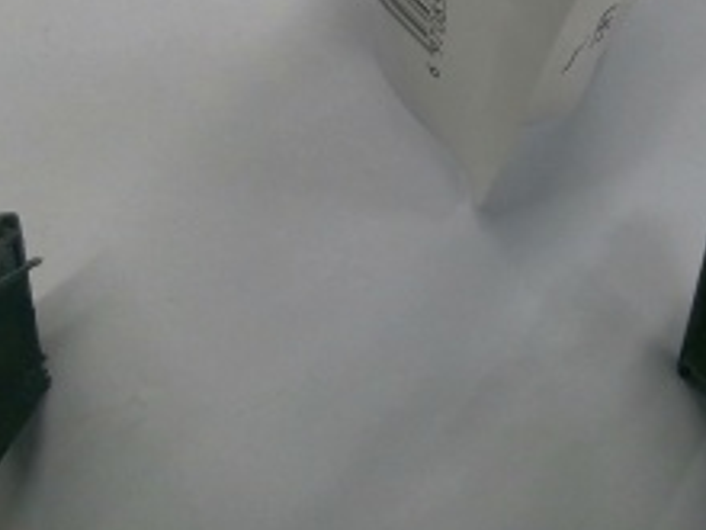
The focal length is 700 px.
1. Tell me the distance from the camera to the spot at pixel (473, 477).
About 94 mm
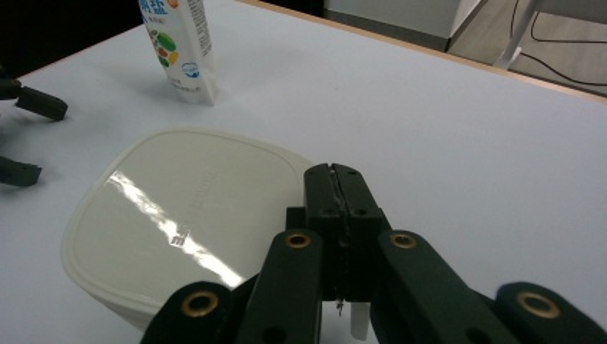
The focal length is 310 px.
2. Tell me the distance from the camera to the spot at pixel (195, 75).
About 321 mm
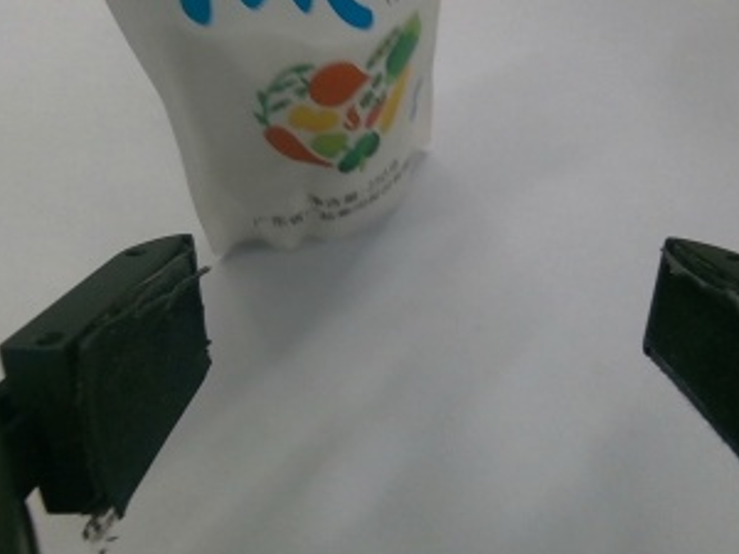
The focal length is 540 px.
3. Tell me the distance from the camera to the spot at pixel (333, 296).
About 187 mm
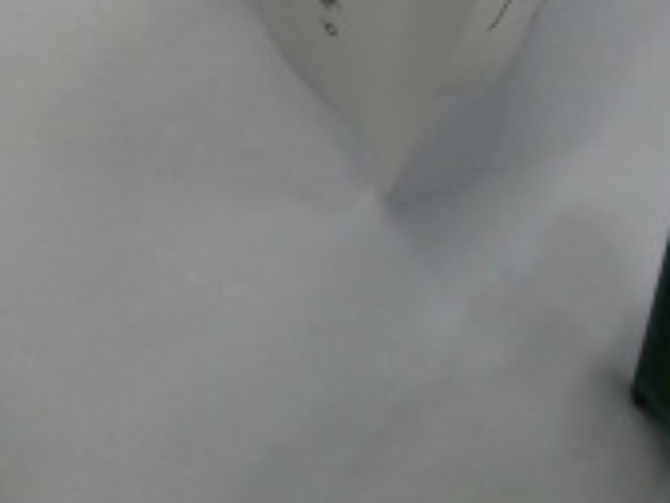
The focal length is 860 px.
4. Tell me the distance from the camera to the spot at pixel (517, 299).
About 108 mm
